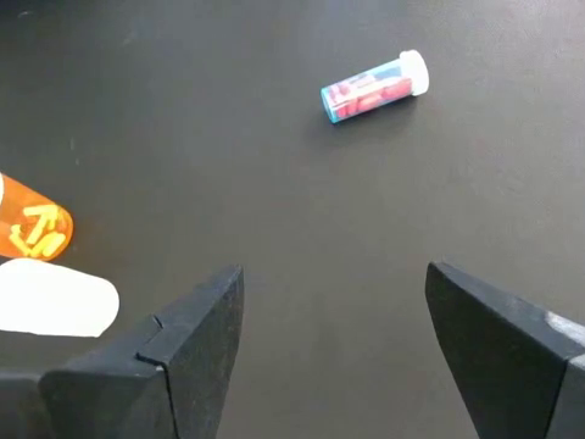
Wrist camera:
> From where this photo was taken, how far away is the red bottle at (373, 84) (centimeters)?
~24.2 centimeters
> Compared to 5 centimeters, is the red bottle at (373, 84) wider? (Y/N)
N
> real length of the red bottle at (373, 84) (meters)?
~0.067 meters
